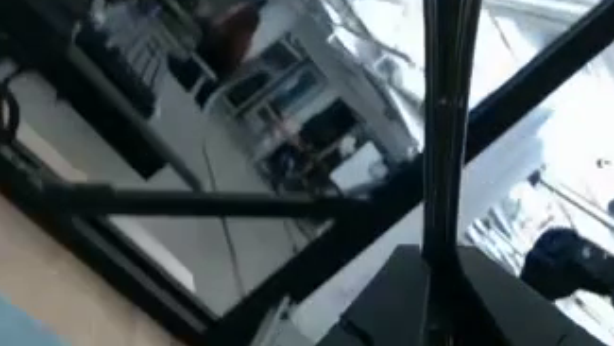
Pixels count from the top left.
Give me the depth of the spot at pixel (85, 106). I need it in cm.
In camera coordinates, the spot at pixel (85, 106) has a depth of 82 centimeters.

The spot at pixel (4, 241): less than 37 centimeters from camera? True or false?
false

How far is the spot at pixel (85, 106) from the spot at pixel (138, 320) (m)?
The vector from the spot at pixel (85, 106) to the spot at pixel (138, 320) has a length of 0.35 meters.

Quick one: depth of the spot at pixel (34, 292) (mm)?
The spot at pixel (34, 292) sits 482 millimeters from the camera.

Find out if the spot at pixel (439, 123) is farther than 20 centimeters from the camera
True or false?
false

